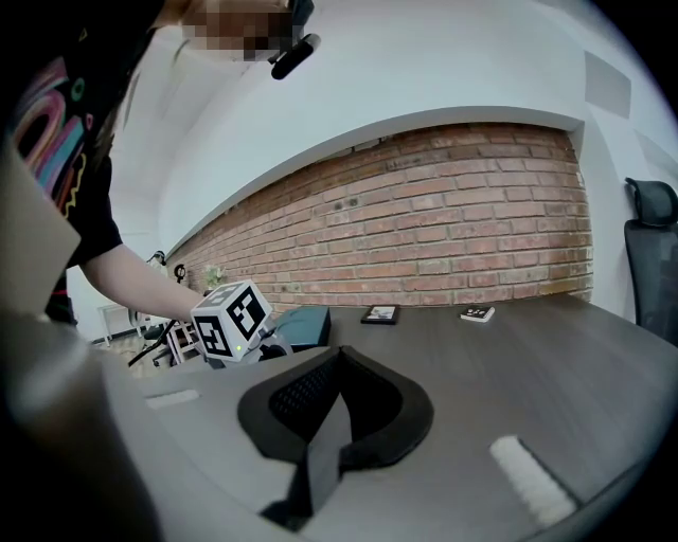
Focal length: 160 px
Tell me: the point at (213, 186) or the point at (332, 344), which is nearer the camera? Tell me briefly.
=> Pretty sure it's the point at (332, 344).
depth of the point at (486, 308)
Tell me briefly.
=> The point at (486, 308) sits about 404 millimeters away.
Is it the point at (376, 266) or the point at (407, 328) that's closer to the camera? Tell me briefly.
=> The point at (407, 328) is closer to the camera.
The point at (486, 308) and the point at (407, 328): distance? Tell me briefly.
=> Roughly 283 millimeters.
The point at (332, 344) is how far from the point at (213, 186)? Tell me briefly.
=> It comes to 1291 millimeters.
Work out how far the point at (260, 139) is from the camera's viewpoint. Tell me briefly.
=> 642 millimeters, roughly.
